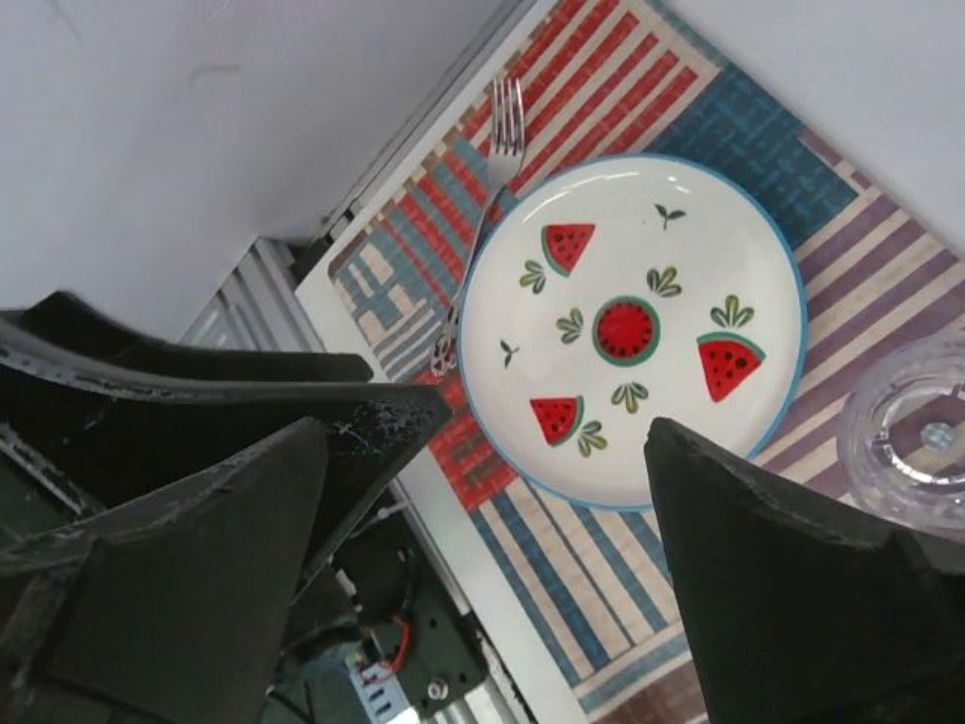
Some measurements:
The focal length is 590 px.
For the placemat at pixel (x=621, y=79) to line up with the gripper, a person would need to move it in this view to the left.
Shifting the placemat at pixel (x=621, y=79) onto where the silver fork at pixel (x=507, y=144) is means going, along the camera's axes, 7.0 centimeters to the left, 2.8 centimeters down and 3.6 centimeters forward.
